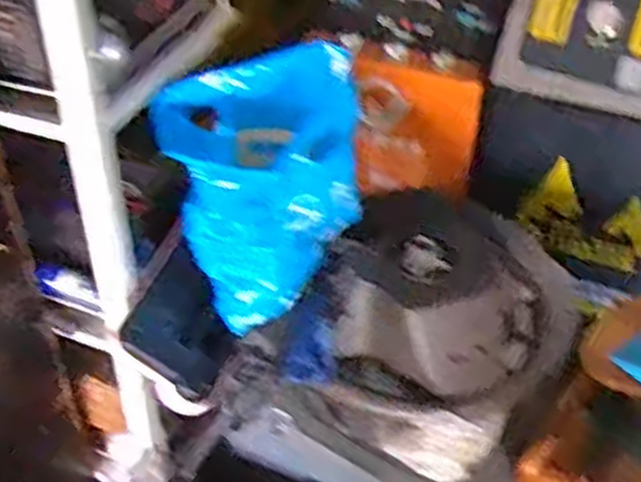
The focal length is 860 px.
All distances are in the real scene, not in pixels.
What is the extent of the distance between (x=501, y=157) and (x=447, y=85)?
0.677 feet

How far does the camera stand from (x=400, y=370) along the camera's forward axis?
1055mm

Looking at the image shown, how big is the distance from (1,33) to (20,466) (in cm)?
66.4

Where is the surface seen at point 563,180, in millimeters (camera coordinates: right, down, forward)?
(546, -137, 1932)

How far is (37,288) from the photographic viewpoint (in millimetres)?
1177

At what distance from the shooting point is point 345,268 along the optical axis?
44.48 inches

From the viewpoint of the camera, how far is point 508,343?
119.1 centimetres

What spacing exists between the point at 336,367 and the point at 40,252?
16.47 inches

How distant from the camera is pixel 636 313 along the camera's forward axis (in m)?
1.36

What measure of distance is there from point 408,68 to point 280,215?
109.8 cm

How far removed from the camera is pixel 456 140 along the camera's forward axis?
6.630ft

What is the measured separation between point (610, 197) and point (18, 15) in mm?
1332

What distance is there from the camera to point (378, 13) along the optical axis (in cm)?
202.6

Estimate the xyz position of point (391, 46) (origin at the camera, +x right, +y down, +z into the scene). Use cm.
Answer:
(16.6, -45.5, 202.1)

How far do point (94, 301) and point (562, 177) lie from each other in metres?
1.16

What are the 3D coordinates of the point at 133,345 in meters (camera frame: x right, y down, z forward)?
(-0.228, 0.128, 1.058)

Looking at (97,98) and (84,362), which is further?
(84,362)

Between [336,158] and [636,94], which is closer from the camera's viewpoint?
[336,158]

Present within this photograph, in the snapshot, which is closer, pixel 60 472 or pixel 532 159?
pixel 60 472

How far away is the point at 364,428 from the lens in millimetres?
1122

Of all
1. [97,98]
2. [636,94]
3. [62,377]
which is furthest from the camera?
[636,94]

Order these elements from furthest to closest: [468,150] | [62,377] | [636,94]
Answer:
[468,150], [636,94], [62,377]

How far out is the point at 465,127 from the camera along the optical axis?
2002 mm
